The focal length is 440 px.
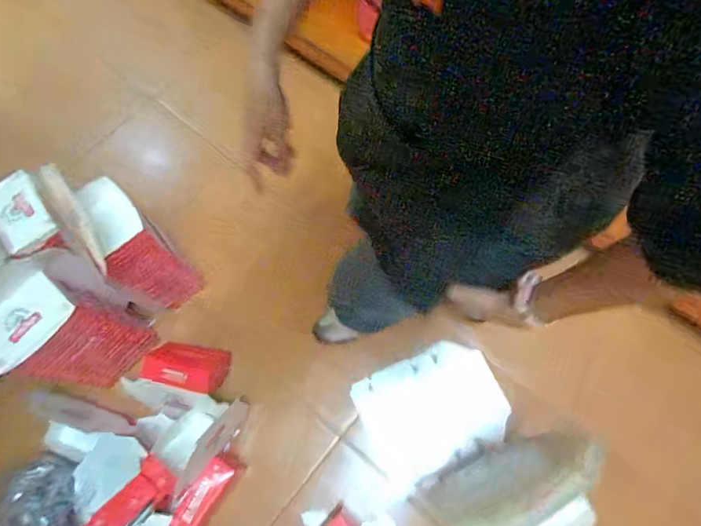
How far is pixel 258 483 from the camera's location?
1085 millimetres

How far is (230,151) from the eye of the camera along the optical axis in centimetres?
119.1

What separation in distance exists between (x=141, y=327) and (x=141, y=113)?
1.811 feet

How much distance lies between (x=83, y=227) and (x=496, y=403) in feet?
3.428

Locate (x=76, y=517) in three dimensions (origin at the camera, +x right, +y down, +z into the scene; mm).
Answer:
(-653, 607, 1041)

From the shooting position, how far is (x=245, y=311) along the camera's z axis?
1.160m

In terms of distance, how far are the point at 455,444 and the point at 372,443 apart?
0.211 metres

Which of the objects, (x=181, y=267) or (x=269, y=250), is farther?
(x=269, y=250)

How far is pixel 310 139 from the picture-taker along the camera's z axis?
120.1 centimetres

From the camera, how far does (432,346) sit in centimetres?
118.9

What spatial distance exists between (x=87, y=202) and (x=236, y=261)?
0.379m

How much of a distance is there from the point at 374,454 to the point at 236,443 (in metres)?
0.352

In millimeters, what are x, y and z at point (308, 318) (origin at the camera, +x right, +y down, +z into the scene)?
(-117, 154, 1210)

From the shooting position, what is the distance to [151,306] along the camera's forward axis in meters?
1.182

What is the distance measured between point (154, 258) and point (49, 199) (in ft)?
0.797

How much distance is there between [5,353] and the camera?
0.837 meters

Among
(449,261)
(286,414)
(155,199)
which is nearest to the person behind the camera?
(449,261)

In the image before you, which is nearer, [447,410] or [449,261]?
[449,261]

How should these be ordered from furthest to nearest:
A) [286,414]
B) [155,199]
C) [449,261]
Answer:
1. [286,414]
2. [155,199]
3. [449,261]

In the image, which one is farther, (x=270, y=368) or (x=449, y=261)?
(x=270, y=368)

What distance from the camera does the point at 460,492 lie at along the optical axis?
1.052 meters

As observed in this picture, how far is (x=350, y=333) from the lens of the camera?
121.2 centimetres

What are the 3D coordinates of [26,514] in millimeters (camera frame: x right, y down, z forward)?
(-748, 581, 1008)
